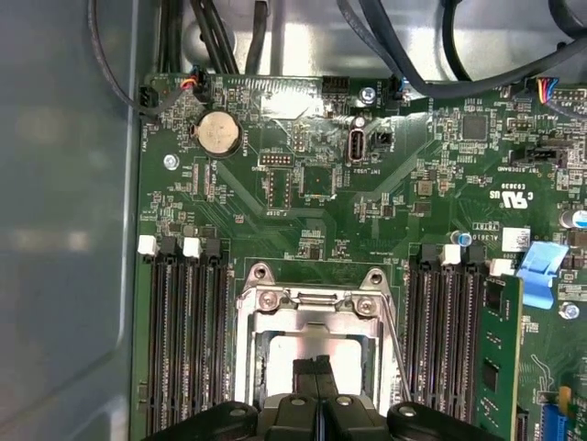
**Please report the distance between the lens and the point at (x=301, y=59). I need it in inches.**
7.5 in

**Please tell me the depth of the point at (x=141, y=370) as seen from the camera. I need it in inches.**
7.0 in

**Camera distance of the cpu cover near (x=246, y=349)? I need it in inches.**
6.9 in

**Let me know the depth of the point at (x=471, y=117). I need it in inches.**
6.8 in

**Is the point at (x=457, y=323) nearer than 5 in to the camera or not? Yes or no?**
No

**Distance of the point at (x=383, y=332) from the lens? I need it in inches.**
6.8 in

**Calculate the distance from the cpu cover near (x=246, y=349) to the point at (x=383, y=332). I need it in inches.**
2.6 in

**What is the distance between the camera and the point at (x=134, y=118)? I need it in inches.**
6.8 in

